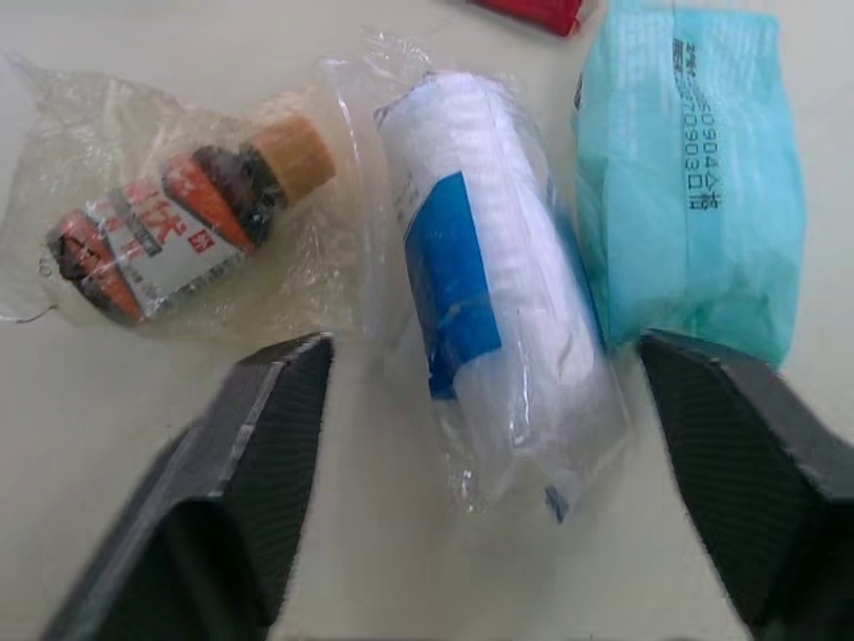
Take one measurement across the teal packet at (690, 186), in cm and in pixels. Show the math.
Physical size ~ 4.8 cm
Opposite edges: (578, 186), (802, 186)
Apparent size = 802 - 578 = 224 px
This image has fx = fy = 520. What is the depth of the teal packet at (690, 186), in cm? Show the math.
Distance = focal length * physical size / apparent size = 520 * 4.8 / 224 = 11.1 cm
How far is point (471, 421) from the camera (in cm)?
9.5
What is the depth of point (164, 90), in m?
0.153
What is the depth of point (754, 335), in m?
0.104
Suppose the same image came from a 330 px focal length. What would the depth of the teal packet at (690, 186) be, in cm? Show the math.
Distance = focal length * physical size / apparent size = 330 * 4.8 / 224 = 7.1 cm
